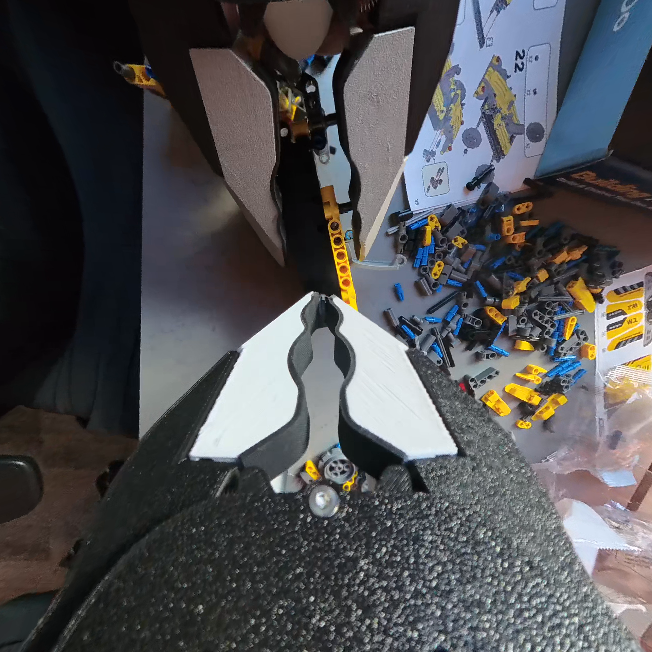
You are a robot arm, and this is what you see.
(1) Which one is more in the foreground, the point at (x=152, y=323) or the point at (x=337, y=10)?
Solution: The point at (x=337, y=10)
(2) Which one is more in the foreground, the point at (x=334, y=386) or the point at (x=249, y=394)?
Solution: The point at (x=249, y=394)
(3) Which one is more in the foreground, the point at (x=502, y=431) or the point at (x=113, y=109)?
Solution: The point at (x=502, y=431)
